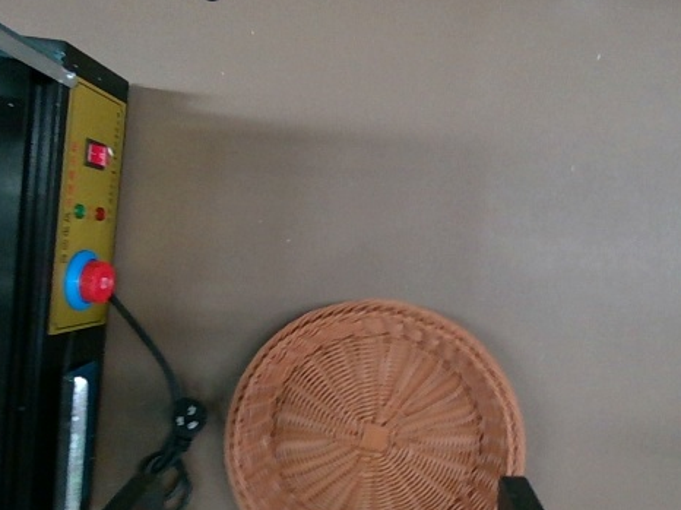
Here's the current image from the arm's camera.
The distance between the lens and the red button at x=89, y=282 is 0.546 metres.
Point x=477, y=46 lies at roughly 0.583 metres from the camera.
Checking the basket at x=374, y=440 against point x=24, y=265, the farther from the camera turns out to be the basket at x=374, y=440.
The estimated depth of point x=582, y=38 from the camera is 0.570 metres.
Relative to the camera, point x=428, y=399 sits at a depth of 0.570 metres.
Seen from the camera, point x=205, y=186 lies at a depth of 0.617 metres.
